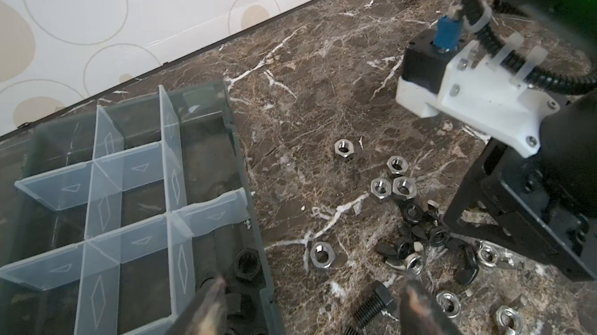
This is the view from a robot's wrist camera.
### Reading the scene left to right like a line of text, which comes first, the black screw at pixel x=379, y=301 or the black nut at pixel x=248, y=262?
the black nut

### Suppose the frame were flipped horizontally; would the black nut at pixel x=248, y=262 then be leftward of the black screw at pixel x=379, y=301?
no

### As seen from the camera, a string stretched from the gripper to the silver nut at pixel x=403, y=184 would run in which direction, right or left?
right

### If the silver nut at pixel x=403, y=184 must end up exactly halfway across the photo, which way does it travel, left or right?
left

